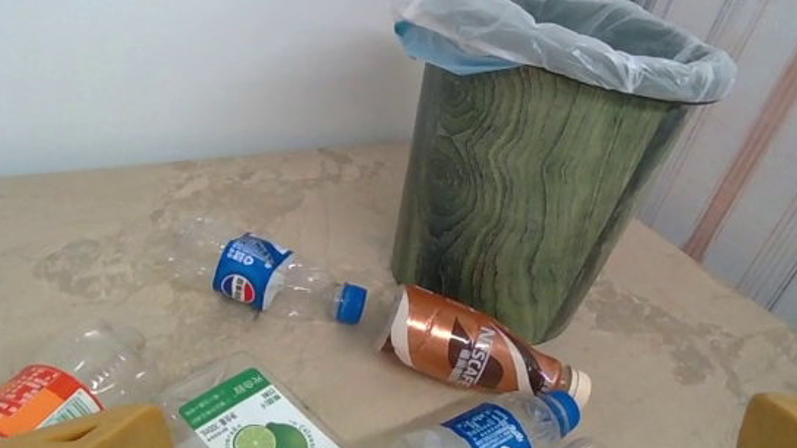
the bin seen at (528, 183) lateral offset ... Right 6 cm
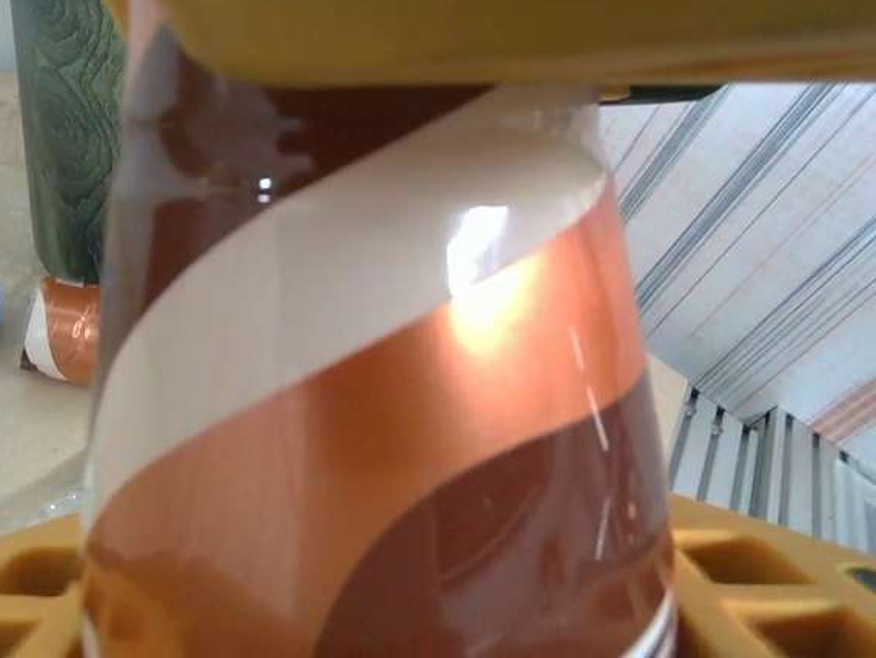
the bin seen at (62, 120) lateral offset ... Left 18 cm
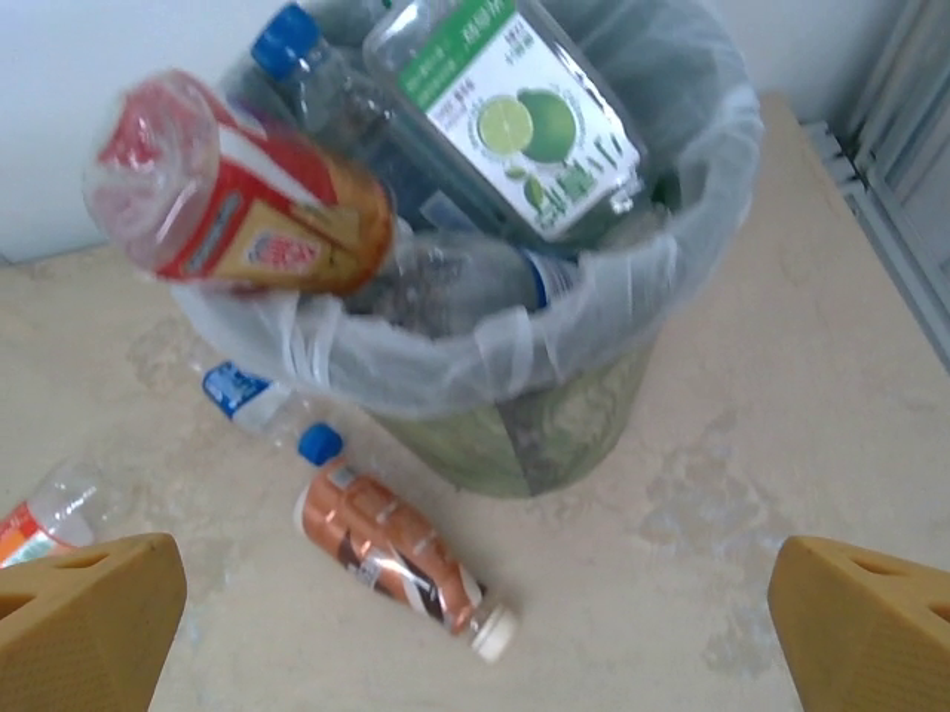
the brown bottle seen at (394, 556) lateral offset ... Left 5 cm
